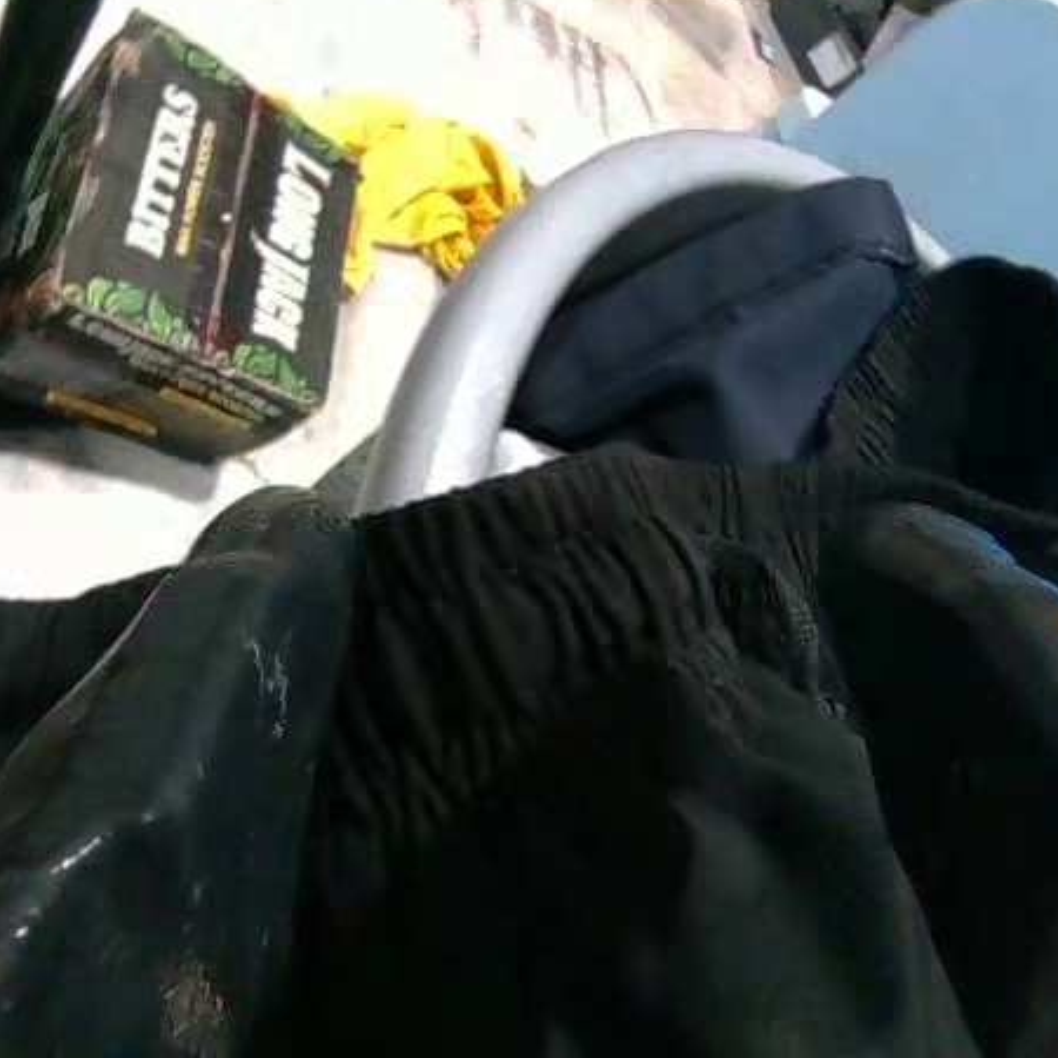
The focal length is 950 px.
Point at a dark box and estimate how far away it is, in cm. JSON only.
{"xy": [158, 304], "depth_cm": 61.6}
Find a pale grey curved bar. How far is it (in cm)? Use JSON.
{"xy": [447, 412], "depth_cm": 14.5}
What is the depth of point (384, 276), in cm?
96.5
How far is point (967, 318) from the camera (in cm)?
25.8
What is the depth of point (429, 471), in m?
0.139
